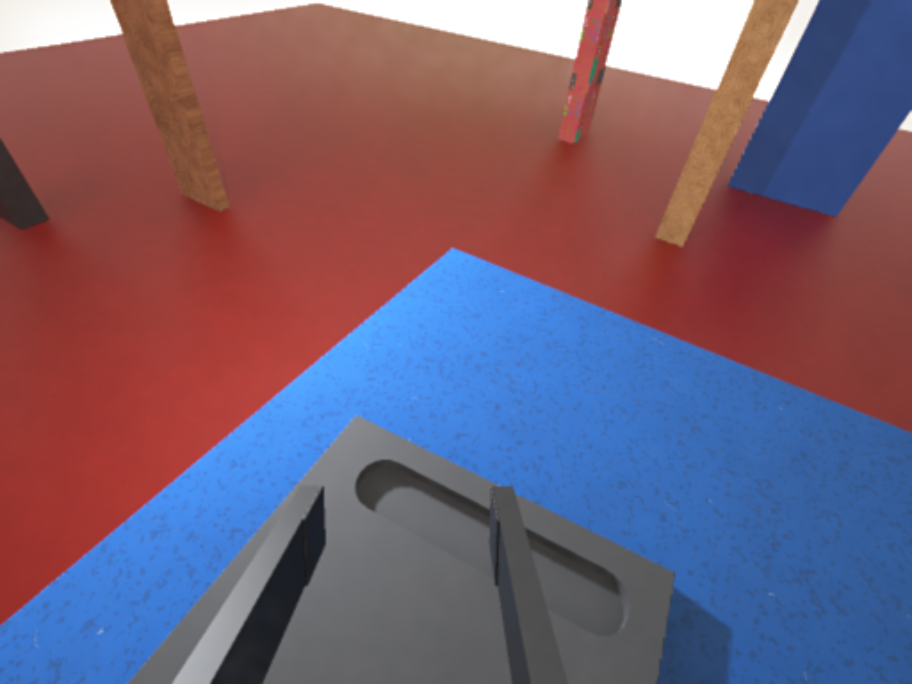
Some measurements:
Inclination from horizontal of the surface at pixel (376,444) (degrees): 0
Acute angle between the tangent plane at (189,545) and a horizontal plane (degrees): 0
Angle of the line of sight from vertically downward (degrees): 46
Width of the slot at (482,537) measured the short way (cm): 3
